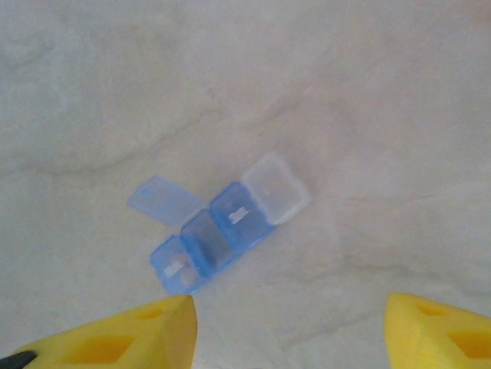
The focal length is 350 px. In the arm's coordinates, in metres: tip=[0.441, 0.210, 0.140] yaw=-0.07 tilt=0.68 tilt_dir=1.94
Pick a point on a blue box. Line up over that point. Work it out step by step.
Blue box: pixel (235, 212)
Where the gripper would land: (355, 267)
Offset right in the picture ≈ -0.068 m
Offset up in the picture ≈ 0.033 m
Picture right, in the arm's axes = (cos(yaw), sin(yaw)) = (cos(-0.07), sin(-0.07)) = (0.998, -0.070)
Picture up, in the arm's axes = (-sin(yaw), cos(yaw)) = (0.070, 0.998)
Move = offset right × picture right + offset up × picture up = -0.068 × (0.998, -0.070) + 0.033 × (0.070, 0.998) = (-0.066, 0.038) m
Goal = tip + move = (0.441, 0.210) + (-0.066, 0.038) = (0.375, 0.248) m
Distance to move = √((-0.066)² + 0.038²) = 0.076 m
Lined up to begin with (within 0.02 m)? 0.076 ≥ 0.02, so no
